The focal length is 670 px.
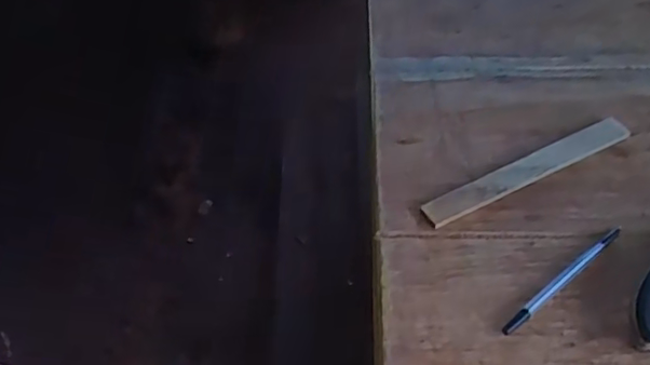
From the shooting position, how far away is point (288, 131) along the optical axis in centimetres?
171.0

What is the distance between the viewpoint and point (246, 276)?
1.597 m

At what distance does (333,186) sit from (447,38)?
92.8 cm

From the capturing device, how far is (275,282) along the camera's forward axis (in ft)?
5.205

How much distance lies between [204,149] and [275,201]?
0.735ft

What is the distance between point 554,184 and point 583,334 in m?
0.144

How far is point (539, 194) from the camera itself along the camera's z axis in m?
0.566

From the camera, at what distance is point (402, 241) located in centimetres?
53.9

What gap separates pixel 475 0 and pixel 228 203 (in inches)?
39.73

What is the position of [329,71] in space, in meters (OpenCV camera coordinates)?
(0.012, -0.276, 1.664)

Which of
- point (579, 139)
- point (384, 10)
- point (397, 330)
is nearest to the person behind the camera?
point (397, 330)

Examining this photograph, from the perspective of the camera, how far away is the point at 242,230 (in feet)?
5.376

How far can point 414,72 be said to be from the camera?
0.682m

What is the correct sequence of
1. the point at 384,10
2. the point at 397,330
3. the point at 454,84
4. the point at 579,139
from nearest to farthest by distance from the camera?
1. the point at 397,330
2. the point at 579,139
3. the point at 454,84
4. the point at 384,10

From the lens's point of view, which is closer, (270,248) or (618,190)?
(618,190)

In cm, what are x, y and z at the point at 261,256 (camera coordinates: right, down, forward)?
(-15.3, 17.9, 161.5)

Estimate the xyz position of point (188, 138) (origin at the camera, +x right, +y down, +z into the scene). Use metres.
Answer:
(-0.350, -0.112, 1.710)

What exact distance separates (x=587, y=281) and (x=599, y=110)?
198mm

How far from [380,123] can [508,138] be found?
119 millimetres

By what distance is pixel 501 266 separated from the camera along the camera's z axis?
0.520 meters

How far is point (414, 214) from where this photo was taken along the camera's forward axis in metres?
0.553

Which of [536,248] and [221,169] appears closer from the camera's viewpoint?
[536,248]

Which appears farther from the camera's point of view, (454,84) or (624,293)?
(454,84)
